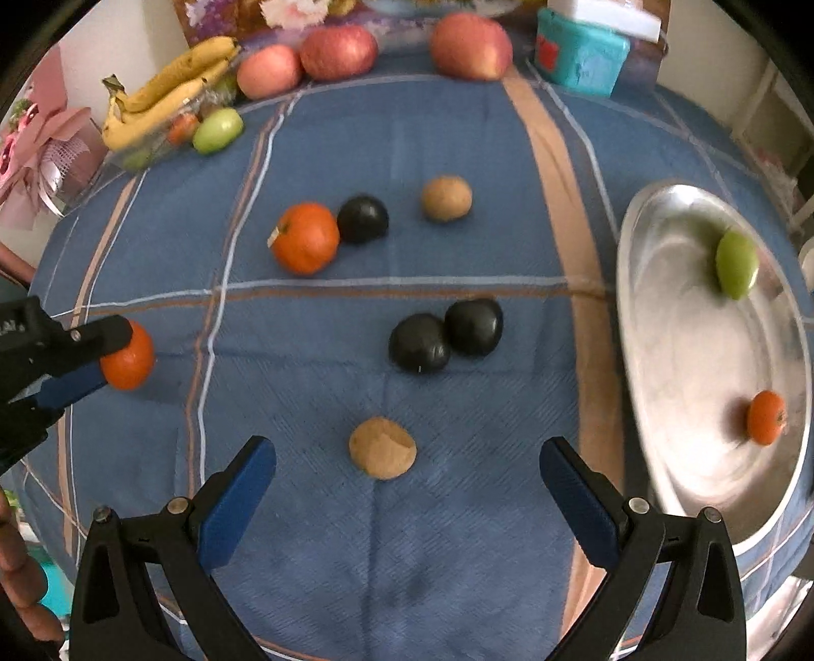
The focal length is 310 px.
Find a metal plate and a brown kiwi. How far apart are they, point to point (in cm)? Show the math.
Metal plate: at (661, 356), depth ≈ 12.7 cm
Brown kiwi: at (382, 448), depth ≈ 11.3 cm
Offset in the image plane ≈ 15.0 cm
Depth offset = 12.7 − 11.3 = 1.4 cm
Straight-line distance = √(offset in the image plane² + depth offset²) = √(15.0² + 1.4²) = 15.1 cm
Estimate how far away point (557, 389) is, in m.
0.129
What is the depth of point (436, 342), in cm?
12.5
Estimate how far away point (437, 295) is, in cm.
14.6
